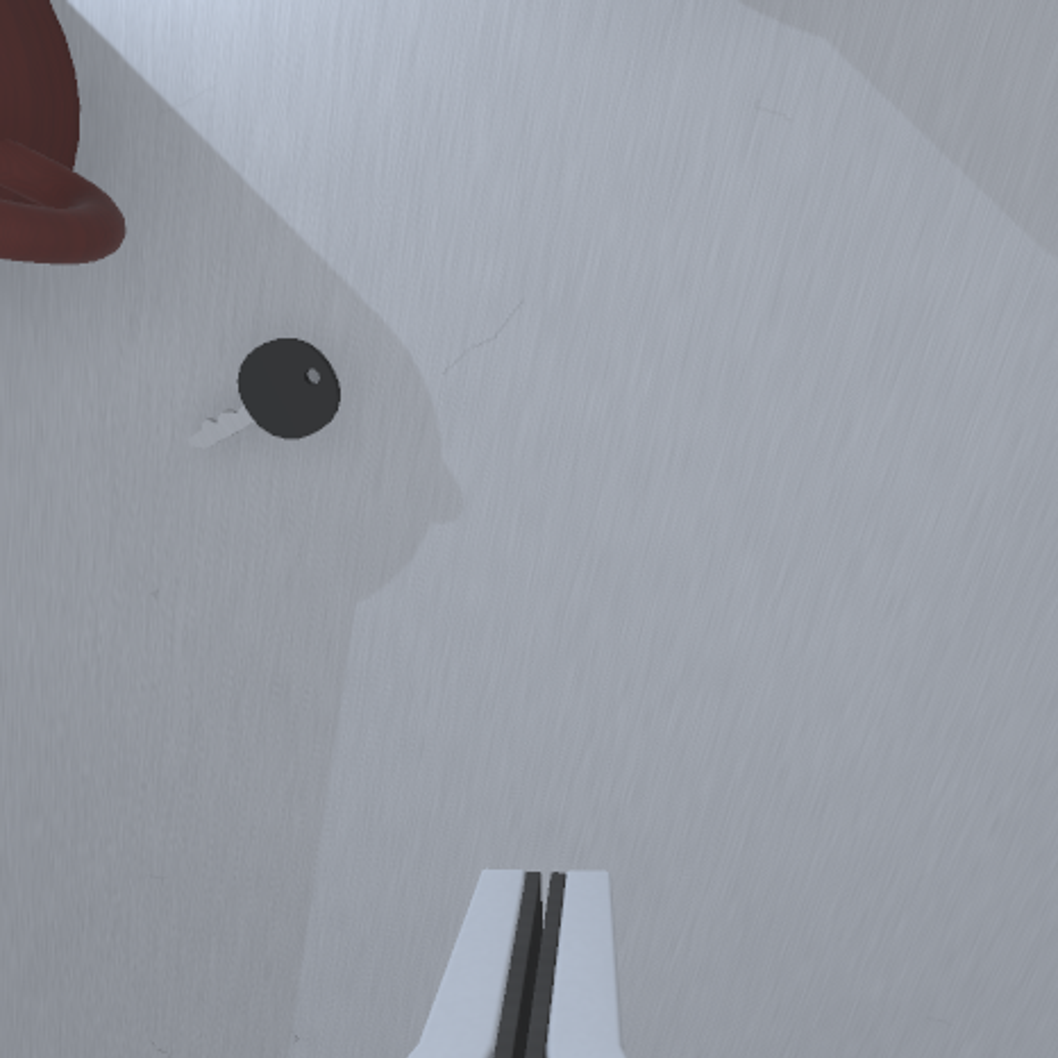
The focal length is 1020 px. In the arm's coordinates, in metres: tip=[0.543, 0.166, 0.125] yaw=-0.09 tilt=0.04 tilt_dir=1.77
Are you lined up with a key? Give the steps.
Key: at (278, 393)
Spot straight below the gripper: (610, 530)
Error right in the image ≈ -0.085 m
Error up in the image ≈ 0.036 m
Image right, in the arm's axes = (cos(yaw), sin(yaw)) = (cos(-0.09), sin(-0.09)) = (0.996, -0.090)
Image up, in the arm's axes = (-sin(yaw), cos(yaw)) = (0.090, 0.996)
Move = error right · image right + error up · image up = -0.085 · (0.996, -0.090) + 0.036 · (0.090, 0.996) = (-0.081, 0.044) m
Goal = tip + move = (0.543, 0.166) + (-0.081, 0.044) = (0.462, 0.210) m
Distance to move = √((-0.081)² + 0.044²) = 0.092 m
Lined up (within 0.02 m)? 0.092 ≥ 0.02, so no
